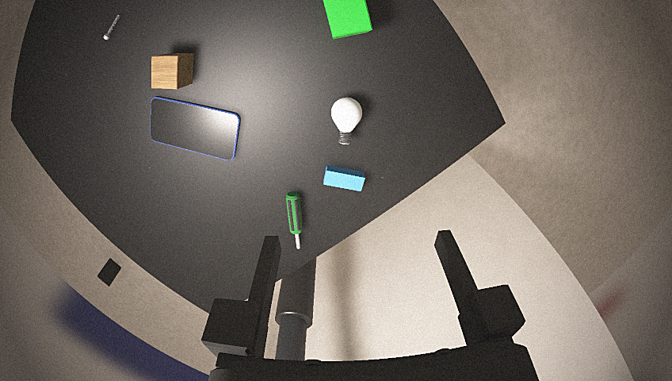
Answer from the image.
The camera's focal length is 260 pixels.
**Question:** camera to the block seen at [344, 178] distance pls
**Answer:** Roughly 35.4 cm.

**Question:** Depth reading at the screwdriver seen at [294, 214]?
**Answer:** Roughly 38.1 cm.

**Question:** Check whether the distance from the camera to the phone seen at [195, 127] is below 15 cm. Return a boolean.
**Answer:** False

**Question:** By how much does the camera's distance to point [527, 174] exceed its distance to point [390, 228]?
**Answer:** Roughly 39.2 cm.

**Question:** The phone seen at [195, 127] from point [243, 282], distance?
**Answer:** Roughly 33.6 cm.

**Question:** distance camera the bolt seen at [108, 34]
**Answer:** Roughly 23.0 cm.

